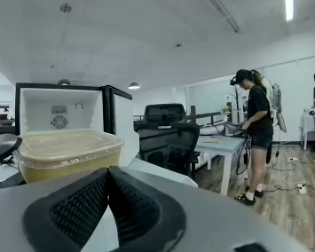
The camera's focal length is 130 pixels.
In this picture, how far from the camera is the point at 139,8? The depth is 89.1 inches.
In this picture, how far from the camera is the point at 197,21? The depth is 119.1 inches.
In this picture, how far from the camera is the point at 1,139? The depth is 3.3 inches.
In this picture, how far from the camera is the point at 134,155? The depth is 32.4 inches.
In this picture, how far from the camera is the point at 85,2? The depth is 64.5 inches.
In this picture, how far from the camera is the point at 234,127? The depth is 64.3 inches.
